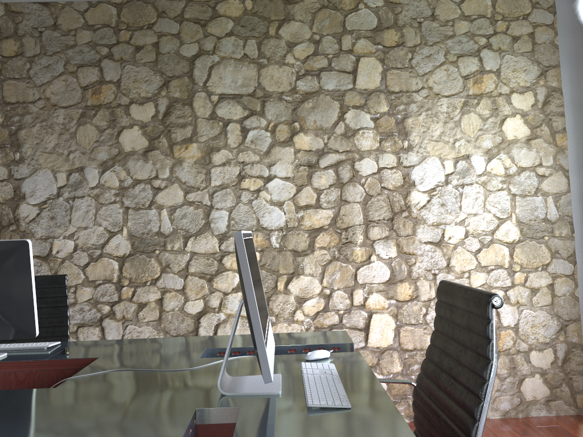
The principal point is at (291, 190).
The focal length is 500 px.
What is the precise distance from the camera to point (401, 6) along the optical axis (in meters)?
3.38

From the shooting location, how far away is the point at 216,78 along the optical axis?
3.31 meters

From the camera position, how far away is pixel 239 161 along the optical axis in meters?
3.27

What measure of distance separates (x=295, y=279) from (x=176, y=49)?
169cm

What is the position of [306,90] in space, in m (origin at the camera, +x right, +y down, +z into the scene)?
(0.10, -0.66, 3.32)

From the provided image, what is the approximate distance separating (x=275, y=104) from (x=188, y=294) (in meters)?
1.34

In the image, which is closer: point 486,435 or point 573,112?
point 486,435

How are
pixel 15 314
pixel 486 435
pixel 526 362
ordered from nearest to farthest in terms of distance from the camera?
pixel 15 314
pixel 486 435
pixel 526 362

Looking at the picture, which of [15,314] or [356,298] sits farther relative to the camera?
[356,298]

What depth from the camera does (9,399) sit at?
152 centimetres

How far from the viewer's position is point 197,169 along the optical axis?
3255 millimetres

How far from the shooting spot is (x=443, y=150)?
3.30 metres

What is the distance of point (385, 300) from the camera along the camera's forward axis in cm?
321

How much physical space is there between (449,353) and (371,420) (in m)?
0.44

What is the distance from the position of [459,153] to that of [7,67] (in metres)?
3.01

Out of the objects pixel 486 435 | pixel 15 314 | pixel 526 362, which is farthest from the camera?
pixel 526 362

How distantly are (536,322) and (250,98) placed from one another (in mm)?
2336

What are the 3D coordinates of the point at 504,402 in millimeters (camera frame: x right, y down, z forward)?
(1339, 1333, 3173)

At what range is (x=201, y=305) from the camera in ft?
10.5

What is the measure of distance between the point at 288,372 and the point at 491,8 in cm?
284

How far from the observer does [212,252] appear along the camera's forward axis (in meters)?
3.22

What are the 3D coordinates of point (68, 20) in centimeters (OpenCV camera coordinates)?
(-147, -112, 332)
